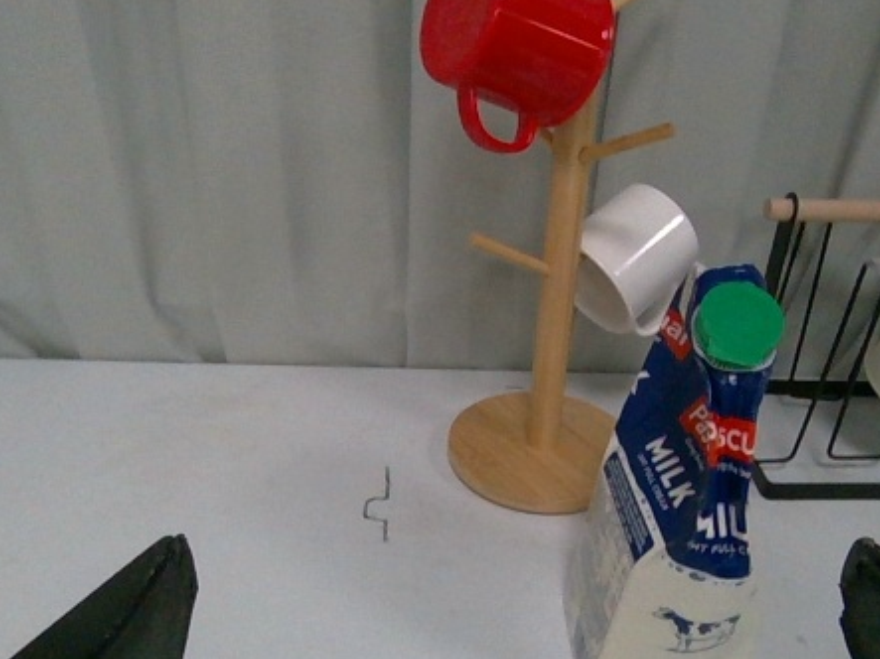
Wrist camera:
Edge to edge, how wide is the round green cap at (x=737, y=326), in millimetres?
30 mm

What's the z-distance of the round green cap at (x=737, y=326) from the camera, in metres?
0.281 m

